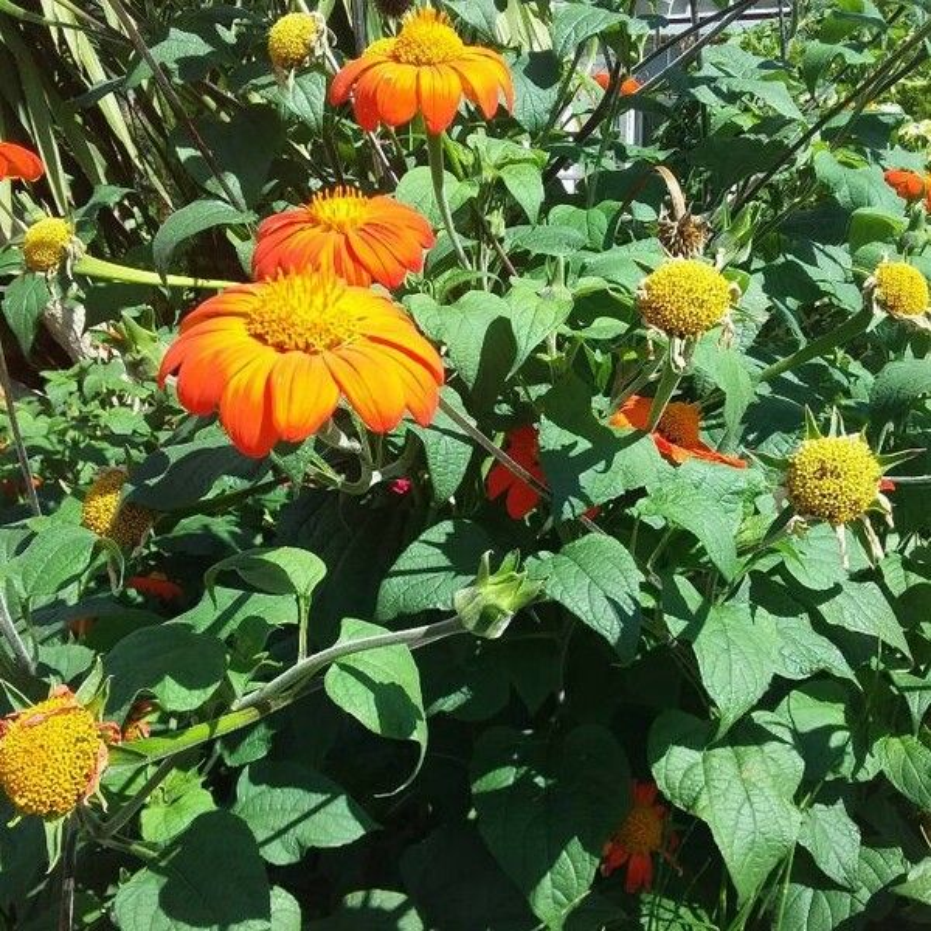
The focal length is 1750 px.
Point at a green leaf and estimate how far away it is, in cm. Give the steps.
Pixel: (199, 883)
Edge pixels: (114, 914), (261, 860)
Size in the image = √((261 − 114)² + (914 − 860)²) = 157 px
True size ≈ 4.3 cm
Distance from the camera = focal length × true size ÷ size in the image = 1750 × 4.3 ÷ 157 = 47.9 cm
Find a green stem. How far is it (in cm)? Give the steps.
Pixel: (141, 275)
Edge pixels: (75, 266), (236, 283)
Size in the image = √((236 − 75)² + (283 − 266)²) = 162 px
True size ≈ 5.7 cm
Distance from the camera = focal length × true size ÷ size in the image = 1750 × 5.7 ÷ 162 = 61.6 cm
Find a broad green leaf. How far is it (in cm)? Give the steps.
Pixel: (295, 810)
Edge pixels: (236, 792), (368, 830)
Size in the image = √((368 − 236)² + (830 − 792)²) = 137 px
True size ≈ 4.1 cm
Distance from the camera = focal length × true size ÷ size in the image = 1750 × 4.1 ÷ 137 = 52.4 cm
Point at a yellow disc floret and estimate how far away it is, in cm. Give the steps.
Pixel: (685, 298)
Edge pixels: (638, 303), (730, 294)
Size in the image = √((730 − 638)² + (303 − 294)²) = 92 px
True size ≈ 2.5 cm
Distance from the camera = focal length × true size ÷ size in the image = 1750 × 2.5 ÷ 92 = 47.6 cm
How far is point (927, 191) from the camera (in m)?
0.689
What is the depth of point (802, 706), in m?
0.561
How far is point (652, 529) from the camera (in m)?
0.552
